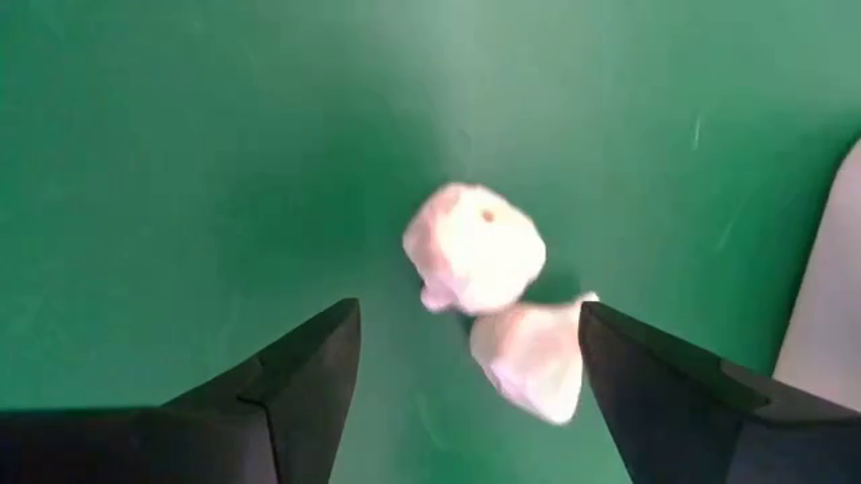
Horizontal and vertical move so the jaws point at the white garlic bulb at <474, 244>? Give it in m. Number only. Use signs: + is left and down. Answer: 0.000, -0.018
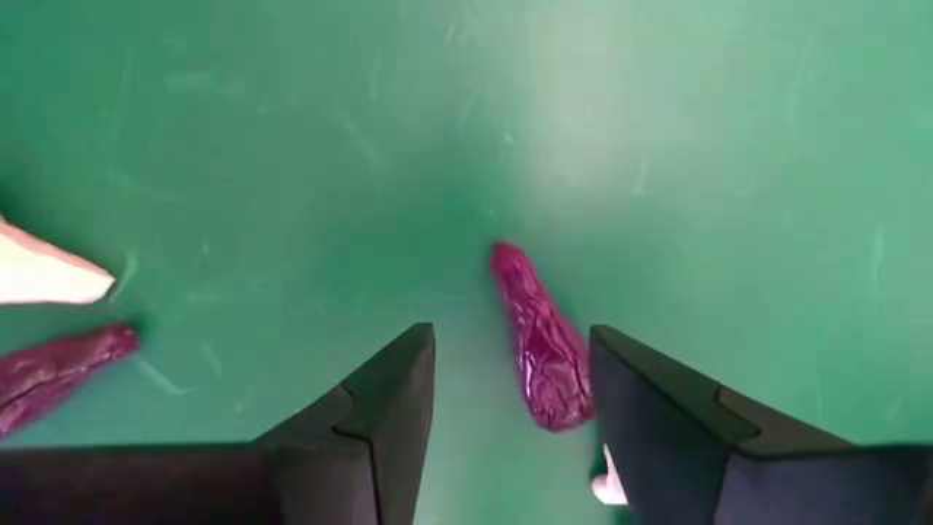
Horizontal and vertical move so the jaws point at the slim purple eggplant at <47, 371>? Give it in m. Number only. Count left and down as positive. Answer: 0.127, 0.017
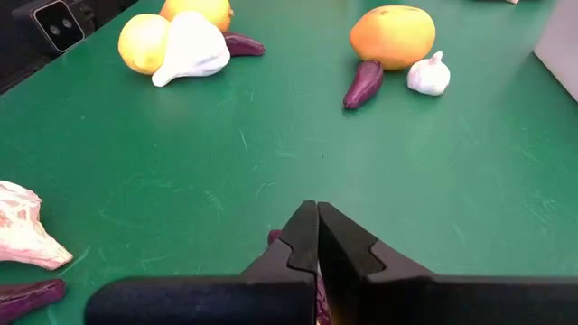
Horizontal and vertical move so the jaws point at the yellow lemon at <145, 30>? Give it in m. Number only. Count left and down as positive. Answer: 0.139, -0.077
